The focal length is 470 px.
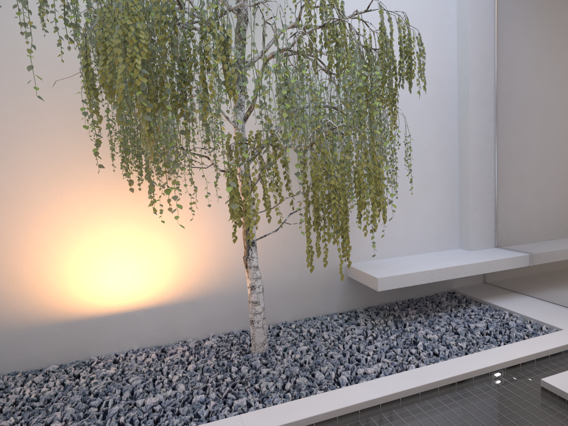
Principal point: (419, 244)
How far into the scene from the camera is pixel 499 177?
14.3ft

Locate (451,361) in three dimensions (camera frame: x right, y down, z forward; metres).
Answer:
(0.23, 0.71, 2.81)

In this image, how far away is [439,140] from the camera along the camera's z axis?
4306mm

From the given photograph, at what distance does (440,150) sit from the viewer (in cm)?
432

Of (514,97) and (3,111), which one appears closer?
(3,111)

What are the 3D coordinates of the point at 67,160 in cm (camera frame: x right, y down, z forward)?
(-228, -55, 304)

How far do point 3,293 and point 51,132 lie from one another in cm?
106

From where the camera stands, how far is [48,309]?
308cm

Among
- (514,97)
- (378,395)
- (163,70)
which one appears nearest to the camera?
(163,70)

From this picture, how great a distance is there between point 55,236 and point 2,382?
94cm

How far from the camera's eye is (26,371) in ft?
9.99

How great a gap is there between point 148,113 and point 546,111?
2862mm

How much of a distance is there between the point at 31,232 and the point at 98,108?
1.32 metres

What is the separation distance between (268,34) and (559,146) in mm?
2401

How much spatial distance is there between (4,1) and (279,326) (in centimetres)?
272

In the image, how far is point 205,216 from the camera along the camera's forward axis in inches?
136

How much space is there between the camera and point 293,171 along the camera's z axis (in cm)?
372

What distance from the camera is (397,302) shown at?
13.9ft

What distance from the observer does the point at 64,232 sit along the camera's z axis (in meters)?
3.07

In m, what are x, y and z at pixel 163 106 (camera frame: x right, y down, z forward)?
(-1.14, -0.61, 2.08)

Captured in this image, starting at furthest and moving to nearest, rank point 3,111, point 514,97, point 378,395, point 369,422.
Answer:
point 514,97, point 3,111, point 378,395, point 369,422

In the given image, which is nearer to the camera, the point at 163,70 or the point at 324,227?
the point at 163,70
